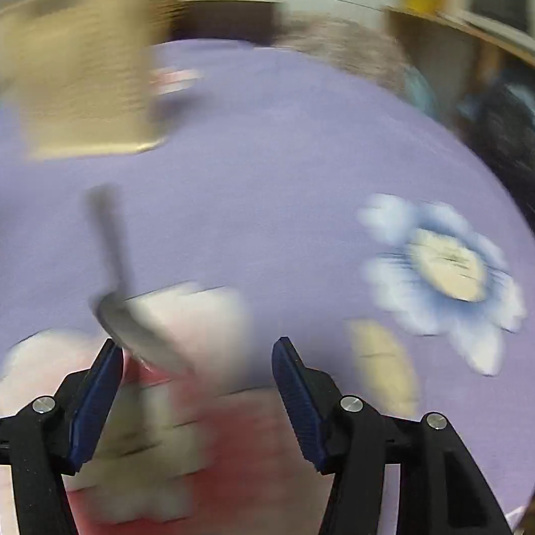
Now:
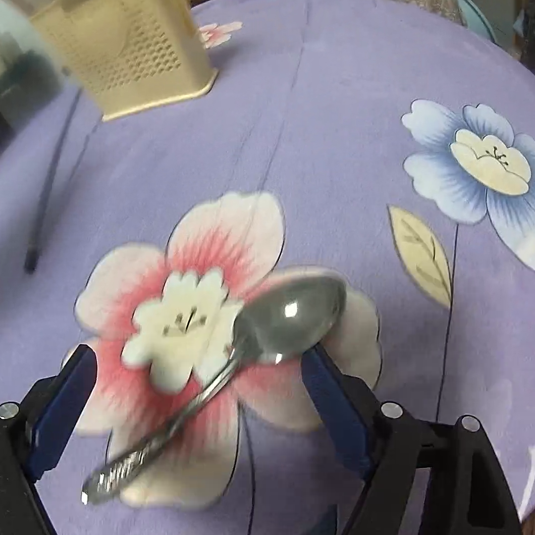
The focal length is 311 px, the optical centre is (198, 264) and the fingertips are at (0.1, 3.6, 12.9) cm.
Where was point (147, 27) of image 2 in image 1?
[104, 59]
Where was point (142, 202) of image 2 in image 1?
[70, 277]
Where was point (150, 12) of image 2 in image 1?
[112, 44]
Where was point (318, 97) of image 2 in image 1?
[275, 175]
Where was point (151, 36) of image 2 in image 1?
[106, 71]
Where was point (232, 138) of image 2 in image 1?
[180, 211]
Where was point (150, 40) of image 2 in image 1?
[104, 75]
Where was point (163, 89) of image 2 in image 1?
[104, 135]
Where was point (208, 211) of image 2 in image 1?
[154, 302]
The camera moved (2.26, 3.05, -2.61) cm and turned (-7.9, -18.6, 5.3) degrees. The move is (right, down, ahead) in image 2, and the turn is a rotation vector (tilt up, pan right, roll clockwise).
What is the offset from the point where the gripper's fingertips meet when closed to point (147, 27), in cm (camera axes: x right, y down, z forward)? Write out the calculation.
In image 1: (104, 59)
Lens distortion: too large to triangulate
Estimated depth ≈ 21.1 cm
Right of the camera ≈ -4.5 cm
Down from the camera ≈ -20.8 cm
From the fingertips = (right, down, depth) - fingertips = (-4.5, -20.8, 21.1) - (0.1, 3.6, 12.9) = (-4.6, -24.4, 8.2) cm
Would the fingertips close on that exact spot? no
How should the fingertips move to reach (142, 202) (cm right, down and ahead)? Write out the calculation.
In image 1: (70, 277)
Lens distortion: too large to triangulate
Estimated depth ≈ 21.4 cm
Right of the camera ≈ -4.0 cm
Down from the camera ≈ -4.4 cm
From the fingertips = (right, down, depth) - fingertips = (-4.0, -4.4, 21.4) - (0.1, 3.6, 12.9) = (-4.1, -8.0, 8.5) cm
Would the fingertips close on that exact spot? no
